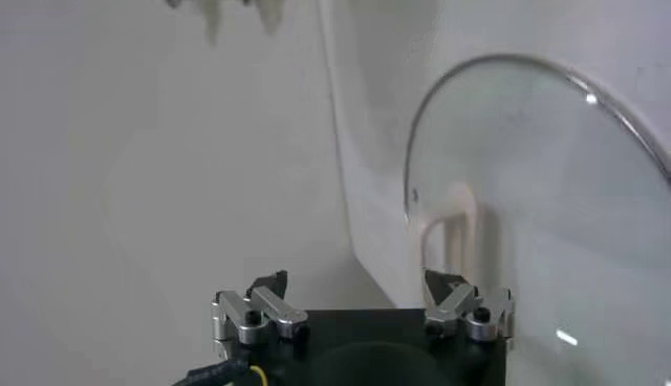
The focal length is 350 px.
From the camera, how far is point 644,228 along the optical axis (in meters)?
0.17

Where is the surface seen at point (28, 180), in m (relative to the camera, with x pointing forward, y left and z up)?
(0.558, 0.508, 0.025)

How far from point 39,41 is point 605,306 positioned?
759 mm

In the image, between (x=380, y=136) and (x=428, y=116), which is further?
(x=380, y=136)

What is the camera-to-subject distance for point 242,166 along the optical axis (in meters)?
0.64

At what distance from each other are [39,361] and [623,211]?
0.87m

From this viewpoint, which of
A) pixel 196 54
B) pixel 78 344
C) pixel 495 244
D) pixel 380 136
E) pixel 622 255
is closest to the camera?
pixel 622 255

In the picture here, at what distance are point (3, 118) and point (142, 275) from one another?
327 millimetres

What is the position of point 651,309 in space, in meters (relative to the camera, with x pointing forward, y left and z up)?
(0.174, -0.159, -0.058)

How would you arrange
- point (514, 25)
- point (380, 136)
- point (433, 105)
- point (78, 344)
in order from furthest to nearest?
point (78, 344) → point (380, 136) → point (433, 105) → point (514, 25)

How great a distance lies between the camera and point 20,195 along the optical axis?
1.836 feet

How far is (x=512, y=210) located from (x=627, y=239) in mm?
80

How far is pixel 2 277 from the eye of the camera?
1.891 feet

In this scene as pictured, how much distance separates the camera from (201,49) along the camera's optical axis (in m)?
0.58

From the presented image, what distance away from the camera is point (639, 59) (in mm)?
160

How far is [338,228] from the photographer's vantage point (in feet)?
2.35

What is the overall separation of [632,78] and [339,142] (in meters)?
0.52

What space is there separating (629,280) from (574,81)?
11.2 centimetres

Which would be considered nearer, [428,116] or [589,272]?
[589,272]

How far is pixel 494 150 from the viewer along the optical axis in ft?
0.85

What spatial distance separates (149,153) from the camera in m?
0.60

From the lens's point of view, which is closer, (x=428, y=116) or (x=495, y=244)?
(x=495, y=244)

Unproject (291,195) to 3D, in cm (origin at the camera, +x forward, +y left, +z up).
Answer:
(67.7, 9.2, 0.1)
